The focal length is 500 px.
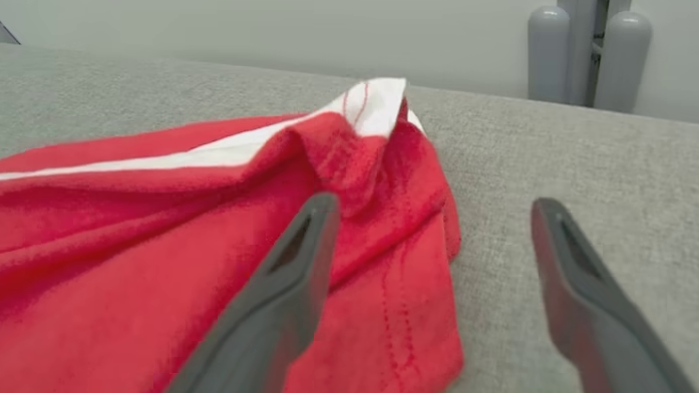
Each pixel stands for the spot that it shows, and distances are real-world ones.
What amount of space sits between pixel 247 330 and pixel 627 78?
47.9 cm

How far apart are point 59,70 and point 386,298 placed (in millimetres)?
280

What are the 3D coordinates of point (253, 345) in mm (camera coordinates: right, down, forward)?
(-14, 22, 75)

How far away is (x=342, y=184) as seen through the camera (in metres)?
0.145

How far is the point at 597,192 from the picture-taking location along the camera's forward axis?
0.538 feet

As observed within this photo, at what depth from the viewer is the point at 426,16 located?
0.505 m

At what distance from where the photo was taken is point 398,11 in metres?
0.519

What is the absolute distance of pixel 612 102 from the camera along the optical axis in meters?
0.463

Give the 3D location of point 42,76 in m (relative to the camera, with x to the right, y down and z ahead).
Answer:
(-0.182, -0.072, 0.323)

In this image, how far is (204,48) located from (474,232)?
666 mm

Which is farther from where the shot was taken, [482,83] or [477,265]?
[482,83]

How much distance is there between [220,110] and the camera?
0.255m

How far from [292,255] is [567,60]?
453 millimetres

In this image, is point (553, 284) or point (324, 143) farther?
point (324, 143)

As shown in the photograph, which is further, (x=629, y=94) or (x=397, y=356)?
(x=629, y=94)

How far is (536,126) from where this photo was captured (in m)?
0.198

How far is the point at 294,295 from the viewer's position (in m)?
0.084
